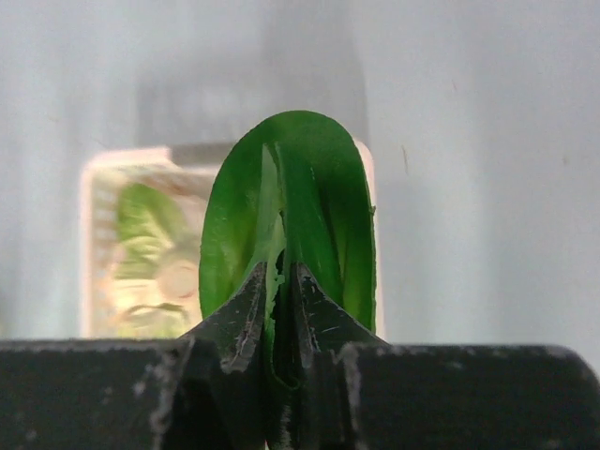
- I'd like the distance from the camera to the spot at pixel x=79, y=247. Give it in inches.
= 14.4
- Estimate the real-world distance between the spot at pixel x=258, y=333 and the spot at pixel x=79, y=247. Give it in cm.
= 34.5
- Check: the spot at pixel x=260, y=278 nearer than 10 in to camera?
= yes
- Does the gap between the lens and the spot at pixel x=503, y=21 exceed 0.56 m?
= no
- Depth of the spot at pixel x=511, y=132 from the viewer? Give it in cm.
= 37.0
